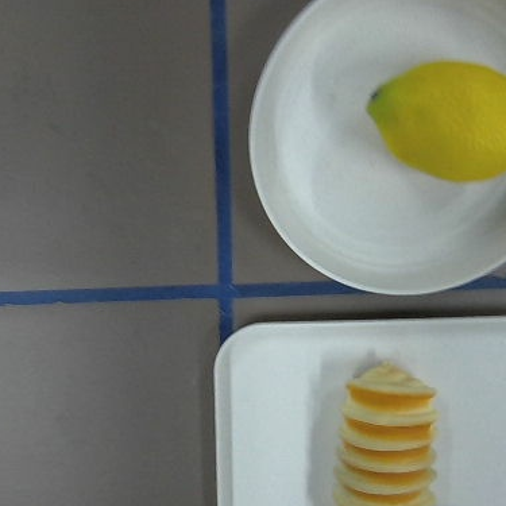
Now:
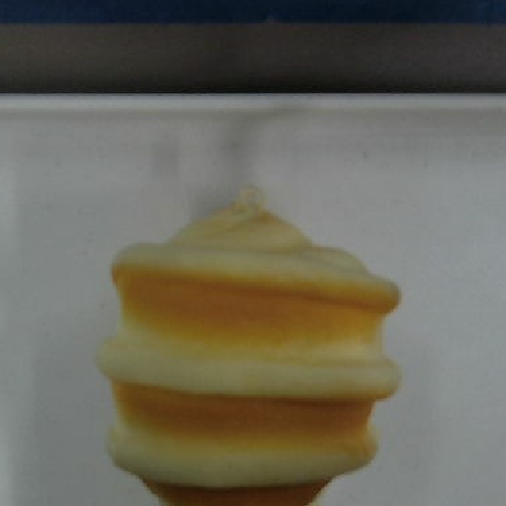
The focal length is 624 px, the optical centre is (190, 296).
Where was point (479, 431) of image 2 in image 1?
[462, 414]
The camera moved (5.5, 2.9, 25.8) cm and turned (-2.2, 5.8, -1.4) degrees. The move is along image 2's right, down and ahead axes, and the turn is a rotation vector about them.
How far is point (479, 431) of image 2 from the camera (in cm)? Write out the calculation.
Same point in image 1: (462, 414)
Lens distortion: small
With the camera's turn undone = (462, 414) rotated by (2.2, -5.8, 1.4) degrees = (386, 391)
Disparity in x = 386 - 479 = -93 px
Pixels from centre = 386 - 190 = 196 px
Depth = (focal length · move right - pixels from centre · move ahead) / disparity = (624 · 5.5 - 196 · 25.8) / (-93) = (3432 - 5056.8) / (-93) = -1624.8 / (-93) = 17.5 cm
